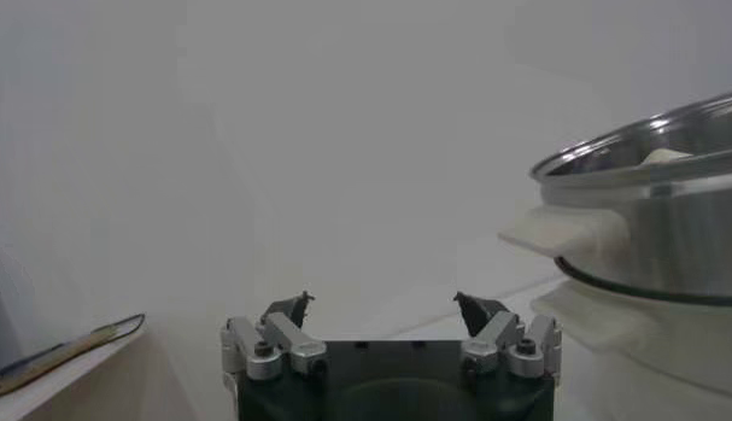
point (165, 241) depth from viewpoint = 22.6 inches
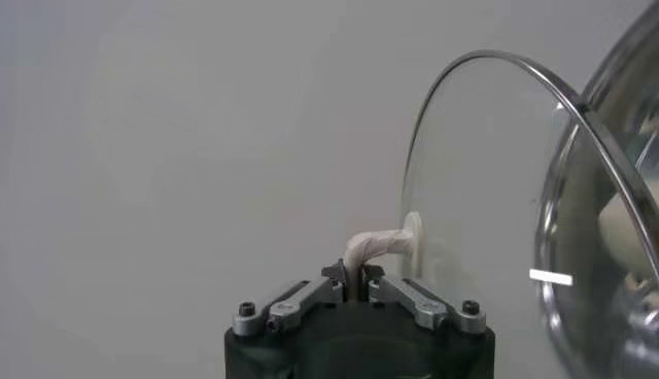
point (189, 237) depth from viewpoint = 22.2 inches
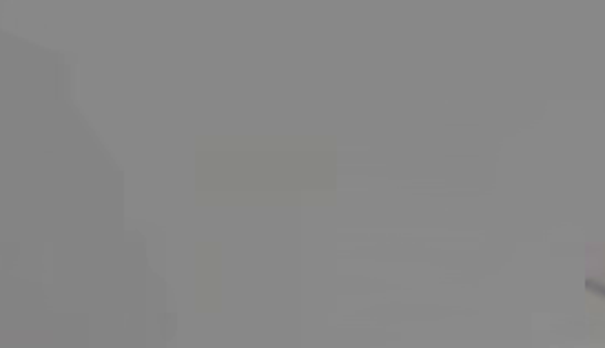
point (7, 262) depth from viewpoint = 23.0 inches
